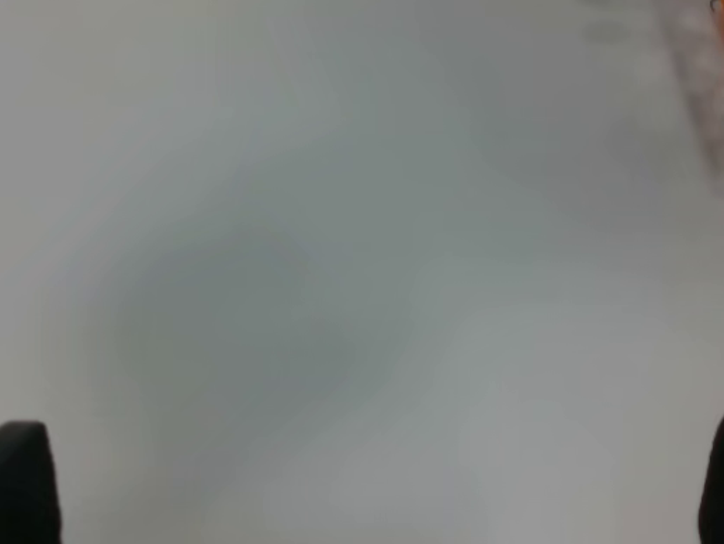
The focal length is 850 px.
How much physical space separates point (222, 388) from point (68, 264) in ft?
0.422

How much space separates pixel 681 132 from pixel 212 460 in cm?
32.4

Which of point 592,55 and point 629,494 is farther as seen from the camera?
point 592,55

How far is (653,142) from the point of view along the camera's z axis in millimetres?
500

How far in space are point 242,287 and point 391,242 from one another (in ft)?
0.279

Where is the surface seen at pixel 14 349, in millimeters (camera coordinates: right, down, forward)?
(-181, 40, 448)

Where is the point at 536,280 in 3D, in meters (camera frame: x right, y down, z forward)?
(0.091, 0.004, 0.446)

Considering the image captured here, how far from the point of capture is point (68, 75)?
59.0 cm

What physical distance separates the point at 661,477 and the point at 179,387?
229 mm

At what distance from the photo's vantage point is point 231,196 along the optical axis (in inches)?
19.84

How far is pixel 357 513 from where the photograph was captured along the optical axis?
37.5cm

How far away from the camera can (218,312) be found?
45.1 cm

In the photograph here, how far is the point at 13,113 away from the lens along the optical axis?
56.9 centimetres

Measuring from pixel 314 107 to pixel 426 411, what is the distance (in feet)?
0.760

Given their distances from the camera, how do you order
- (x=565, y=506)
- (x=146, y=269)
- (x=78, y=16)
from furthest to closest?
1. (x=78, y=16)
2. (x=146, y=269)
3. (x=565, y=506)

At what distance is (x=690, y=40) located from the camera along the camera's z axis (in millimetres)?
554

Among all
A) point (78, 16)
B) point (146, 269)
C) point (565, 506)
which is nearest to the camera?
point (565, 506)

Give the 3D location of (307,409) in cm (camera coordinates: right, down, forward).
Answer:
(-2.6, 6.6, 40.9)

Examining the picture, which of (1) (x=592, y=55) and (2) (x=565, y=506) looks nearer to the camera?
(2) (x=565, y=506)

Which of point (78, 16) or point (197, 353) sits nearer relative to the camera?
point (197, 353)

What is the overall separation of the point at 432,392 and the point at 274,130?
0.703 ft

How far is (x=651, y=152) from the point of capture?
0.495 m

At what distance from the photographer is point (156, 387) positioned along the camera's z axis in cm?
42.6
